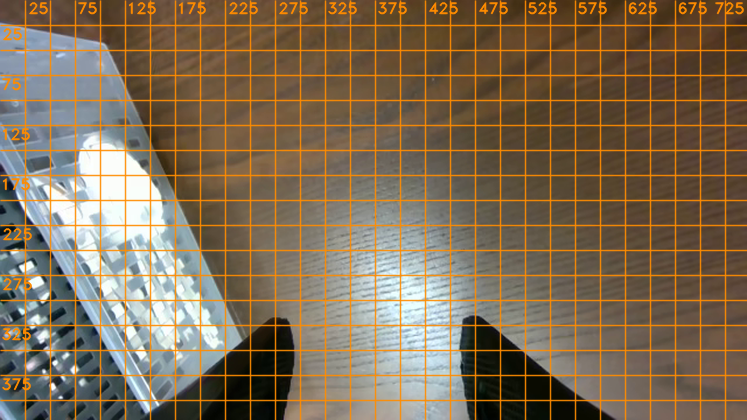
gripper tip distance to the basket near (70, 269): 0.180 meters
